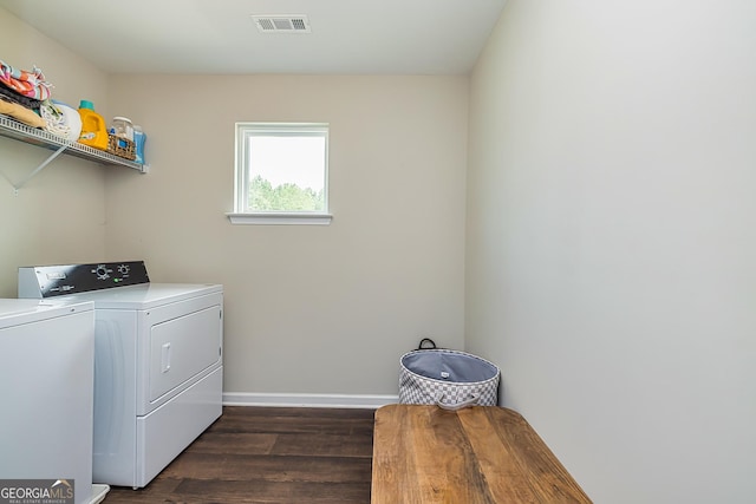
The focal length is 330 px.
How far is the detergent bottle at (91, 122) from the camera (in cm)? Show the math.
Edge pixels: (90, 101), (91, 147)
Real span ≈ 27.5 cm
Span in pixels = √((91 − 90)² + (147 − 101)²) = 46 px
Distance from the camera = focal length × real span / span in pixels = 330 × 27.5 / 46 = 197.3 cm
